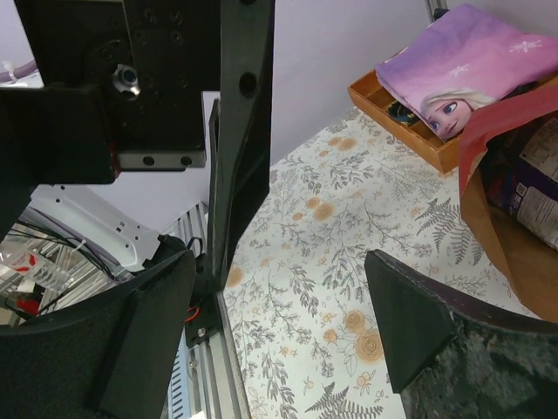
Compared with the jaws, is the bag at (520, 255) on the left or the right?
Right

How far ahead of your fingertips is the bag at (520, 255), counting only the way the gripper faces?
0.117 m

